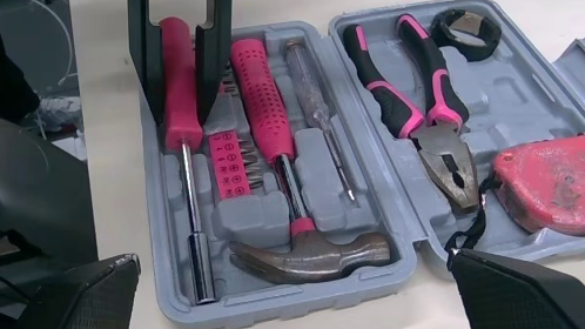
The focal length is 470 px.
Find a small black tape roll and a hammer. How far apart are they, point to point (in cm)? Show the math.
Small black tape roll: pixel (452, 21), depth ≈ 32.0 cm
Hammer: pixel (314, 260), depth ≈ 21.5 cm
Difference in the image plane ≈ 19.3 cm
Depth difference = 32.0 - 21.5 = 10.5 cm
Straight-line distance = sqrt(difference in the image plane^2 + depth difference^2) = sqrt(19.3^2 + 10.5^2) = 22.0 cm
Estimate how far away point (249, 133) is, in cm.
26.7
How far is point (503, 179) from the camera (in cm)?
23.8
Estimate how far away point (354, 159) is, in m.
0.251
